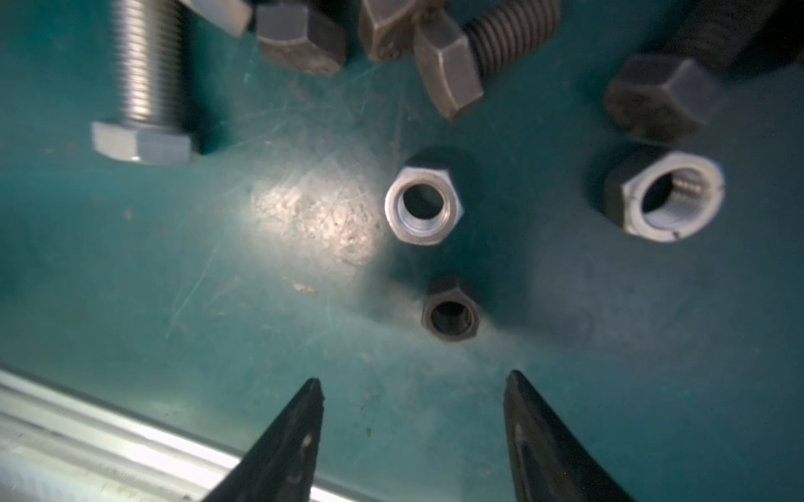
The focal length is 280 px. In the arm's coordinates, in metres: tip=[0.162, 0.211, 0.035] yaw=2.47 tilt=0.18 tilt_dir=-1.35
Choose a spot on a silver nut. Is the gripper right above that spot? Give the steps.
Silver nut: at (423, 203)
Where the gripper would land: (411, 346)
Error right in the picture: about 0.004 m
Error up in the picture: about 0.058 m
Picture right, in the arm's axes = (cos(yaw), sin(yaw)) = (cos(2.47), sin(2.47)) = (-0.783, 0.622)
Picture up, in the arm's axes = (-sin(yaw), cos(yaw)) = (-0.622, -0.783)
Move = error right * picture right + error up * picture up = 0.004 * (-0.783, 0.622) + 0.058 * (-0.622, -0.783) = (-0.039, -0.043) m
New position = tip + move = (0.162, 0.211) + (-0.039, -0.043) = (0.123, 0.168) m
Length of the move = sqrt((-0.039)^2 + (-0.043)^2) = 0.058 m
Lined up (within 0.02 m)? 0.058 >= 0.02, so no
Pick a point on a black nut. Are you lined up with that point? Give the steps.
Black nut: at (451, 314)
Where the gripper would land: (411, 346)
Error right in the picture: about 0.015 m
Error up in the picture: about 0.021 m
Picture right, in the arm's axes = (cos(yaw), sin(yaw)) = (cos(2.47), sin(2.47)) = (-0.783, 0.622)
Picture up, in the arm's axes = (-sin(yaw), cos(yaw)) = (-0.622, -0.783)
Move = error right * picture right + error up * picture up = 0.015 * (-0.783, 0.622) + 0.021 * (-0.622, -0.783) = (-0.025, -0.007) m
New position = tip + move = (0.162, 0.211) + (-0.025, -0.007) = (0.137, 0.204) m
Length of the move = sqrt((-0.025)^2 + (-0.007)^2) = 0.026 m
Lined up (within 0.02 m)? 0.026 >= 0.02, so no
